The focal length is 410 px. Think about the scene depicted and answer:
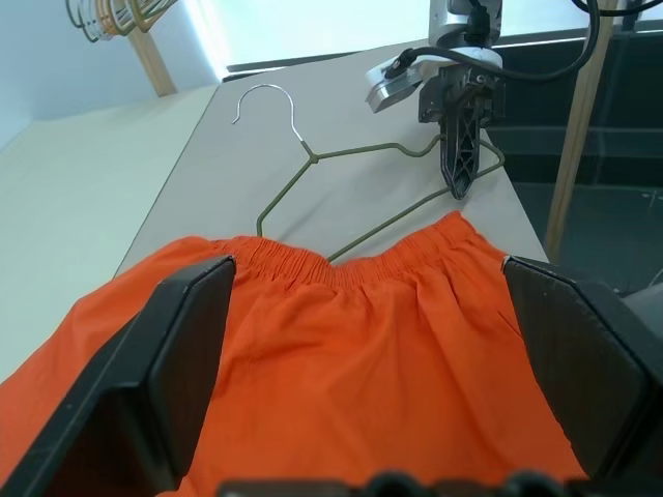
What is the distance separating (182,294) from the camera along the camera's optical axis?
7.7 centimetres

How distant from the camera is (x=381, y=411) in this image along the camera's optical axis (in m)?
0.229

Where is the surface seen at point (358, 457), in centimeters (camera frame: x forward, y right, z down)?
(21.5, 1.5, 11.4)

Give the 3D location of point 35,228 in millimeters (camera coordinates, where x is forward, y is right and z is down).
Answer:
(488, -359, -20)

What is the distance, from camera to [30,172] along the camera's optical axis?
609 mm

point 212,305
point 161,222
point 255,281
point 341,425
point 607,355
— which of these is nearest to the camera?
point 607,355

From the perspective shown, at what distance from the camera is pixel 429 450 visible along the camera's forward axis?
21.2 centimetres

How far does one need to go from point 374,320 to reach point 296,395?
6.9 centimetres

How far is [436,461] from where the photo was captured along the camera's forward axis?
20.8 cm

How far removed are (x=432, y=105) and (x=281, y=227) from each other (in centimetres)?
18.1

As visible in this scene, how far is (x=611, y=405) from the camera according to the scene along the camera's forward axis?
65 mm

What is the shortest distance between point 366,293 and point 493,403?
107mm

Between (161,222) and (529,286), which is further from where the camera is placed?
(161,222)

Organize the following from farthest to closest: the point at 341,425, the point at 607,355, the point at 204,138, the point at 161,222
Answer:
1. the point at 204,138
2. the point at 161,222
3. the point at 341,425
4. the point at 607,355

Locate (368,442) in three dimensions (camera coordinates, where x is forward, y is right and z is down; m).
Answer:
(0.220, 0.021, 0.108)

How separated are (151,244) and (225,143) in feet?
0.638

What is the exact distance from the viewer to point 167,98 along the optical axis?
719mm

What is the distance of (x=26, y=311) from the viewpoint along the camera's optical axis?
38.4 centimetres

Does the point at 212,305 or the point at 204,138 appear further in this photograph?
the point at 204,138

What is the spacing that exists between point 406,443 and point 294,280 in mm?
143

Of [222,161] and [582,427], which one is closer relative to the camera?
[582,427]

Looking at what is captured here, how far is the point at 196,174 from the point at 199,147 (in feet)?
0.231

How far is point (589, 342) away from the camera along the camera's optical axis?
0.230ft
